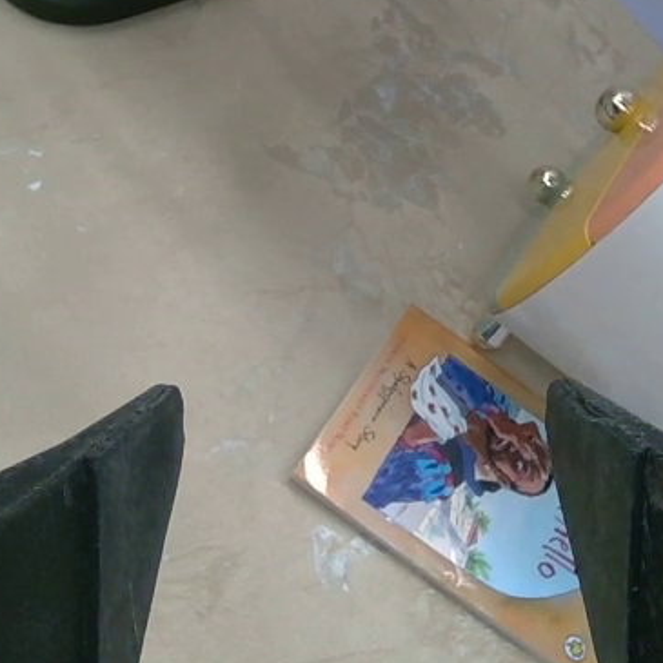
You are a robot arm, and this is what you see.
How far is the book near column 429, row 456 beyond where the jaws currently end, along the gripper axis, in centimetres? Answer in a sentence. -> Along the tool axis, the book near column 429, row 456 sits beyond the tool tip by 11.2 cm.
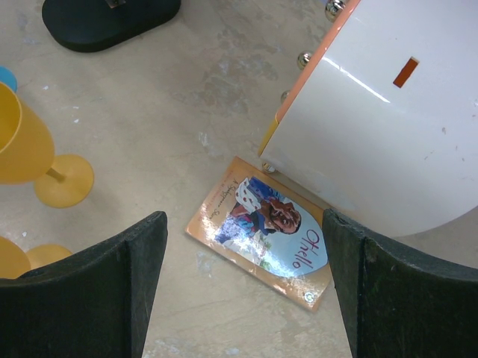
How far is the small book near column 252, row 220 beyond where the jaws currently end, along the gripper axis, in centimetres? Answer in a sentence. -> Along the tool axis, the small book near column 252, row 220 sits beyond the tool tip by 13.0 cm.
